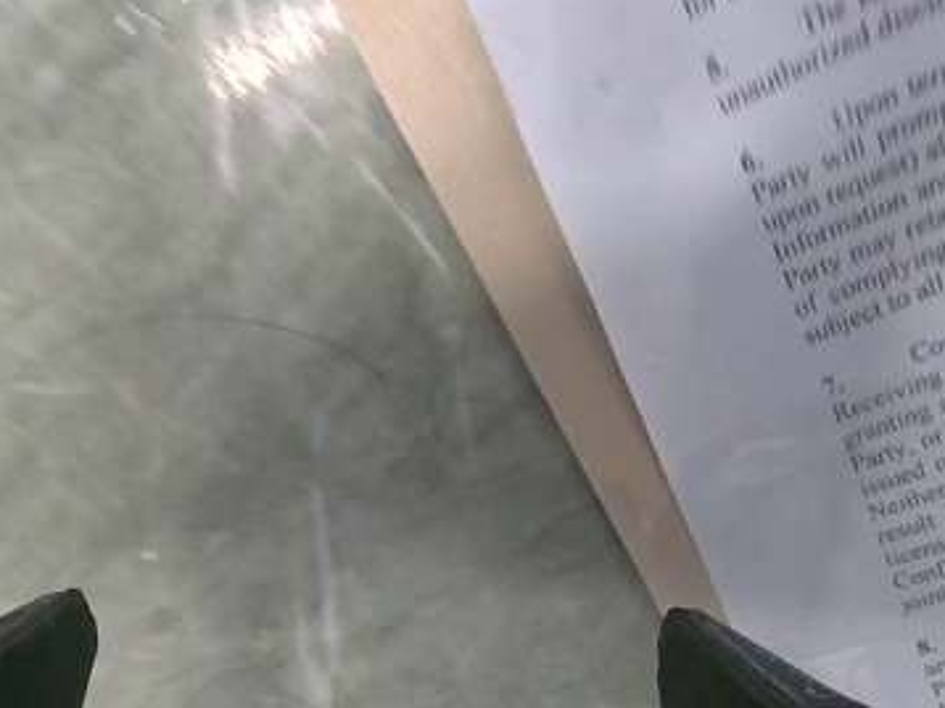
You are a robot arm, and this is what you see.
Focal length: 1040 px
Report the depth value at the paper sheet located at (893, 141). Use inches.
5.3
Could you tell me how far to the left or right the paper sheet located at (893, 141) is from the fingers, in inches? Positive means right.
2.7
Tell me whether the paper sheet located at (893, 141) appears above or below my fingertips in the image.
above
